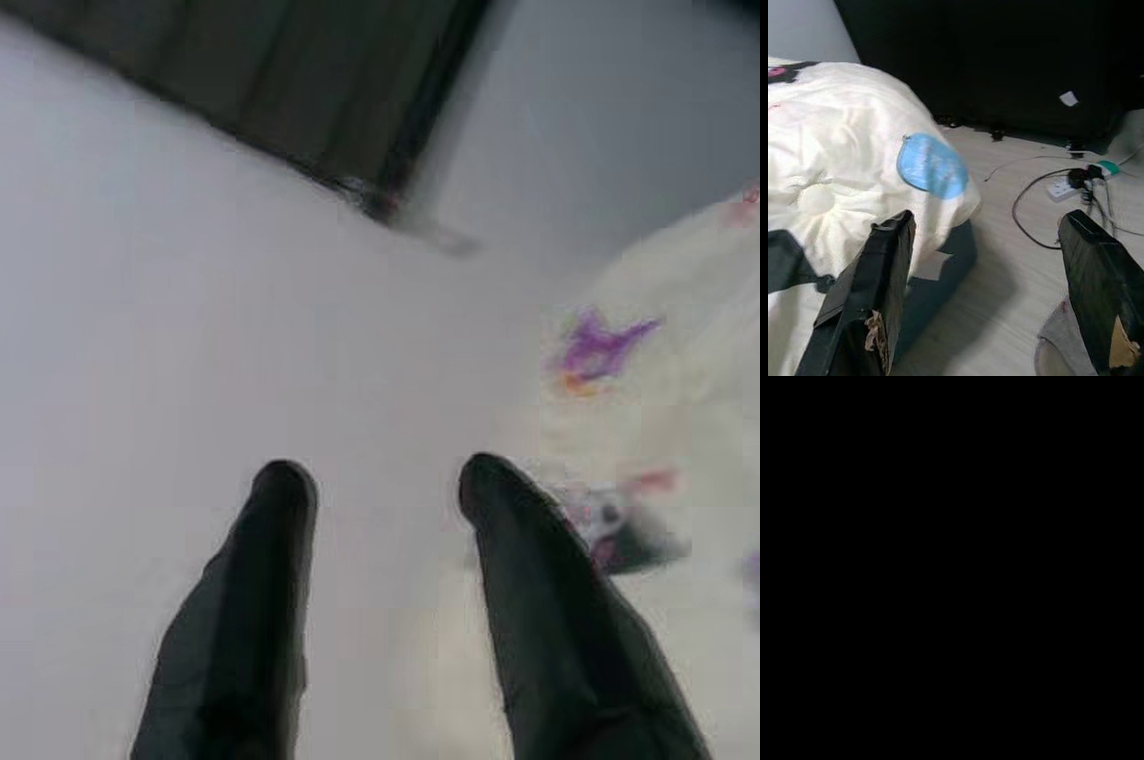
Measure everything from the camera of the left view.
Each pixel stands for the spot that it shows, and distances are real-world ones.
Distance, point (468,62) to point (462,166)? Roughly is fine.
15 cm
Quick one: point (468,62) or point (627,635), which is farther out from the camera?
point (468,62)
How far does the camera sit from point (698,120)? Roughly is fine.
92 cm
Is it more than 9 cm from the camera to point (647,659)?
nope
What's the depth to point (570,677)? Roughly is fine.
7 cm
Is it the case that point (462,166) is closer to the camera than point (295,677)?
nope
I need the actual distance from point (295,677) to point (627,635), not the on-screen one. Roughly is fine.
4 cm
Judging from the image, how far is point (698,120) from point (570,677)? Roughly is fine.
103 cm
